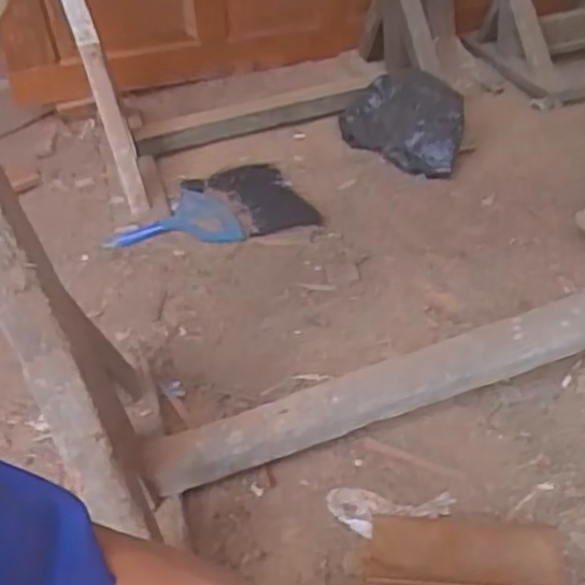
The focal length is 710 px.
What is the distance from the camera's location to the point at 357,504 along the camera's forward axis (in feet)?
2.717

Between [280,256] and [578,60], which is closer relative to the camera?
[280,256]

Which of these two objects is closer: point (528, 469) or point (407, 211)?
point (528, 469)

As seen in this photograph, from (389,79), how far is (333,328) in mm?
711

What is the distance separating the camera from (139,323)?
3.817 feet

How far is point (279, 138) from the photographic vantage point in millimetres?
1686

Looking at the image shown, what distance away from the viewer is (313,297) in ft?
3.867

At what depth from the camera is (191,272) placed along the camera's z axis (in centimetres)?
128.9

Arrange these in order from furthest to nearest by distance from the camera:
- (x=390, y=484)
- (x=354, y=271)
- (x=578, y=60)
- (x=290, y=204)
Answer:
(x=578, y=60)
(x=290, y=204)
(x=354, y=271)
(x=390, y=484)

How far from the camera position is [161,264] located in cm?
132.0

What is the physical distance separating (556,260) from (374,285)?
367mm

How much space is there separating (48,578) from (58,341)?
1.275 ft

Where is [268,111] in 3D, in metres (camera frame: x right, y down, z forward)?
(-0.051, -0.408, 1.653)

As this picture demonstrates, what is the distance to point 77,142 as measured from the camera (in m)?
1.818

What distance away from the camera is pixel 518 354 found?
883mm

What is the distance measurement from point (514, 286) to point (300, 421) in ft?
1.868

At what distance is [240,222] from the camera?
4.433 ft

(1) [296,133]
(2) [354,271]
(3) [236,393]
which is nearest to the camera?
(3) [236,393]

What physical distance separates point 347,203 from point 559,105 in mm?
782

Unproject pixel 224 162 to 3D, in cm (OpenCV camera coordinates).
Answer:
(-15.4, -29.7, 169.1)

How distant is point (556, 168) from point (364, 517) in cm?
102.5

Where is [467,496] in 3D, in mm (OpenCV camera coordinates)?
(214, 250, 838)

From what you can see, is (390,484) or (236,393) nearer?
(390,484)
